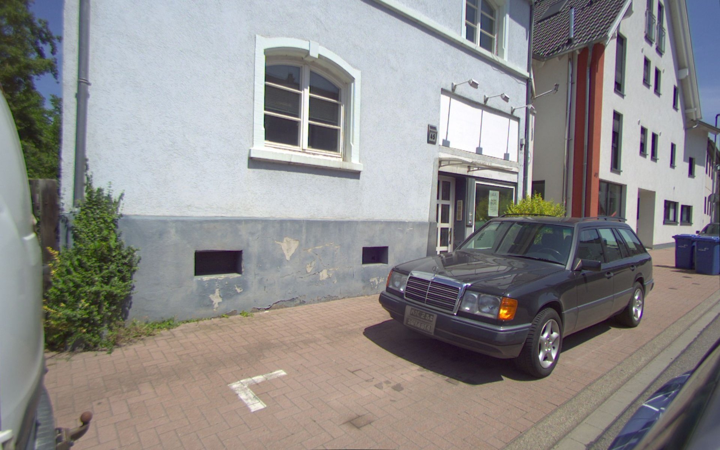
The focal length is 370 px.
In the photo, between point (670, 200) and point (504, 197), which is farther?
point (670, 200)

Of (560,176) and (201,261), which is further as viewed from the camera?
(560,176)

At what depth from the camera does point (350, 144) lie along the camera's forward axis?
611 cm

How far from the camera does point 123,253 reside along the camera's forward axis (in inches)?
156

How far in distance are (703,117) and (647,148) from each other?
1318cm

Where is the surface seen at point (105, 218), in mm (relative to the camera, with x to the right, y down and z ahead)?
(-2634, -26, 3928)

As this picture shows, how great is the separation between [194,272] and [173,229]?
2.00 feet

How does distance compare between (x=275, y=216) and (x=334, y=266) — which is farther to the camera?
(x=334, y=266)

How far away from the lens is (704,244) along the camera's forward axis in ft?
35.2

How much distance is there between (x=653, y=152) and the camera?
1673cm

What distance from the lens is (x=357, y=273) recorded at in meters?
6.11

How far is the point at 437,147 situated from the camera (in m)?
7.40

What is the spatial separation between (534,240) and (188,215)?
17.9 ft

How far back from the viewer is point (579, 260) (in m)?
4.02

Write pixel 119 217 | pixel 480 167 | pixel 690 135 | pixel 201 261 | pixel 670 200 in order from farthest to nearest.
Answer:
pixel 690 135 > pixel 670 200 > pixel 480 167 > pixel 201 261 > pixel 119 217

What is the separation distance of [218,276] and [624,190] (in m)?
16.4

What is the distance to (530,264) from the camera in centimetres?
384

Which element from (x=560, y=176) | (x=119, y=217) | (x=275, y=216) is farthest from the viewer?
(x=560, y=176)

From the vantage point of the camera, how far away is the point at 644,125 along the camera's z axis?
1605cm

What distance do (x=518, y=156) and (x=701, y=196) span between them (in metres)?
22.4

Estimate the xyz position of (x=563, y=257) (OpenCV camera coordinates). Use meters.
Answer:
(2.32, 0.40, 4.14)

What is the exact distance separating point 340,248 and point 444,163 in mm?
3090

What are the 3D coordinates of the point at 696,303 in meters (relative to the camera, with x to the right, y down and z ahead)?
(6.10, 1.43, 6.65)
